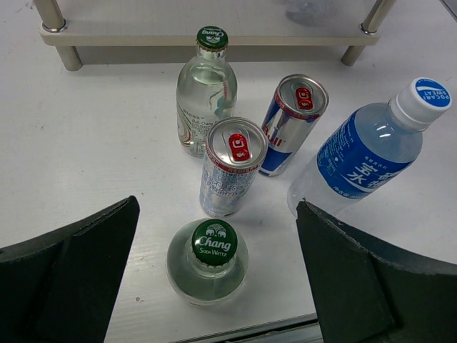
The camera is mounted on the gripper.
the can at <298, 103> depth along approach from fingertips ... 138mm
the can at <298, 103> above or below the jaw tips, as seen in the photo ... Above
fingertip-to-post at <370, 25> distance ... 436mm
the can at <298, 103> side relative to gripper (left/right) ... Right
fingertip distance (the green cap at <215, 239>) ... 22mm
